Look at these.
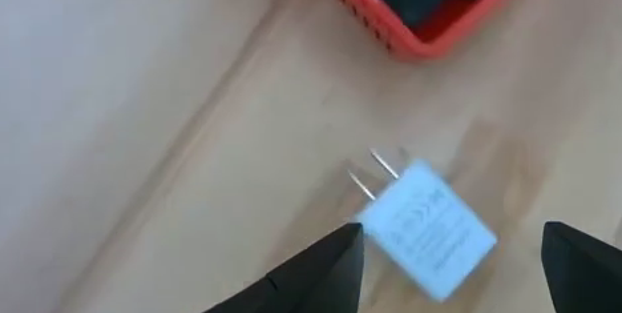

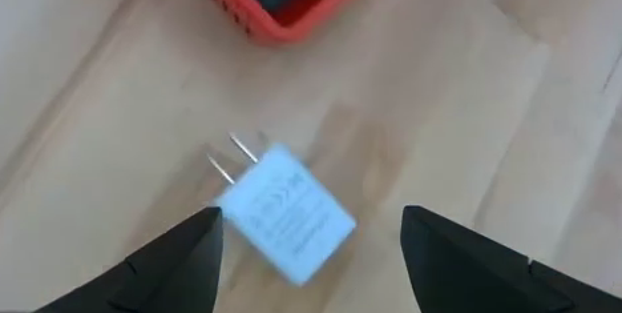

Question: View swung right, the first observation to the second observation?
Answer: yes

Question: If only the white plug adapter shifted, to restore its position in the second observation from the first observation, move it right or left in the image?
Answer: left

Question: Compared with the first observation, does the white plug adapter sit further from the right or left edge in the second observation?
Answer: right

